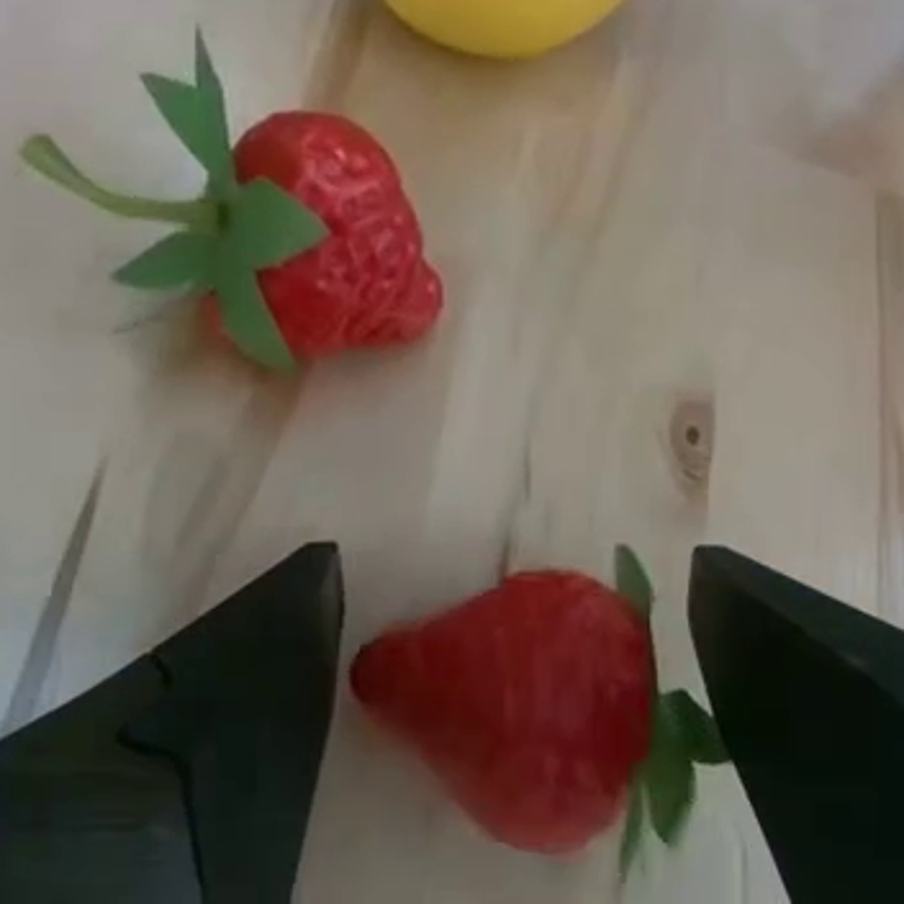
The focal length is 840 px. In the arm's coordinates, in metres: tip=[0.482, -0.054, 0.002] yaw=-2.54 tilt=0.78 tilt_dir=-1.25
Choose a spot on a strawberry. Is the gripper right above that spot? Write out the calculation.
Strawberry: at (509, 684)
Spot straight below the gripper: (539, 581)
Error right in the picture ≈ -0.007 m
Error up in the picture ≈ -0.013 m
Picture right, in the arm's axes = (cos(yaw), sin(yaw)) = (cos(-2.54), sin(-2.54)) = (-0.824, -0.566)
Picture up, in the arm's axes = (-sin(yaw), cos(yaw)) = (0.566, -0.824)
Move = error right * picture right + error up * picture up = -0.007 * (-0.824, -0.566) + (-0.013) * (0.566, -0.824) = (-0.002, 0.015) m
Goal = tip + move = (0.482, -0.054) + (-0.002, 0.015) = (0.480, -0.039) m
Distance to move = sqrt((-0.002)^2 + 0.015^2) = 0.015 m
Lined up (within 0.02 m)? 0.015 < 0.02, so yes
